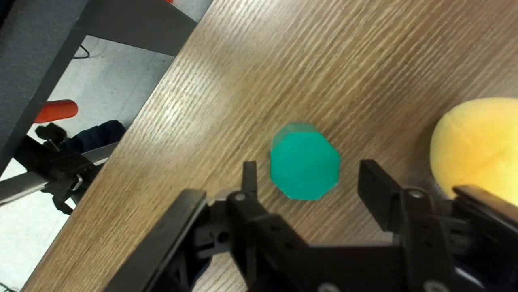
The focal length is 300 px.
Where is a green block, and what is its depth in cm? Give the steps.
Position in the image: (304, 164)
Opposite edges: (277, 185), (326, 140)
Size in pixels = sqrt((326 - 277)^2 + (185 - 140)^2) = 67 px
True size ≈ 3.9 cm
Depth = focal length * true size / size in pixels = 300 * 3.9 / 67 = 17.5 cm
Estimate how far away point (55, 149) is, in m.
0.276
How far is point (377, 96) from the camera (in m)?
0.190
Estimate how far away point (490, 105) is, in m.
0.142
